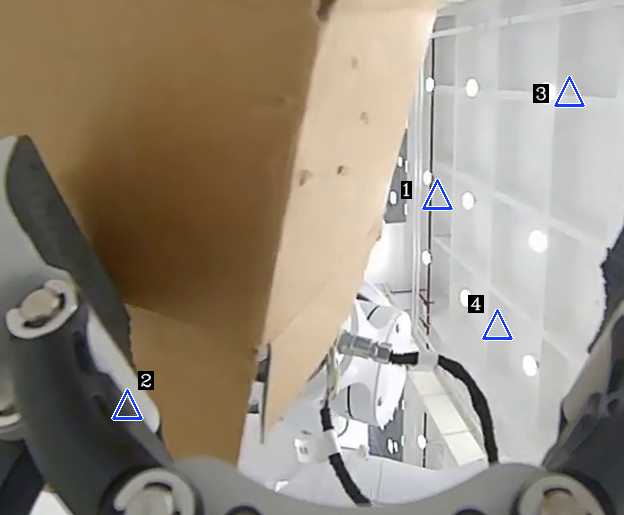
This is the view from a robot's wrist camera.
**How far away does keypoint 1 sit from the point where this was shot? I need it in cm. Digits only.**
725

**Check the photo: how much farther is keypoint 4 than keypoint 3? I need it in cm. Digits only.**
158

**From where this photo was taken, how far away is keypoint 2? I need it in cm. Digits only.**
8

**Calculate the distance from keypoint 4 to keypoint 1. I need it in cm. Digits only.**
194

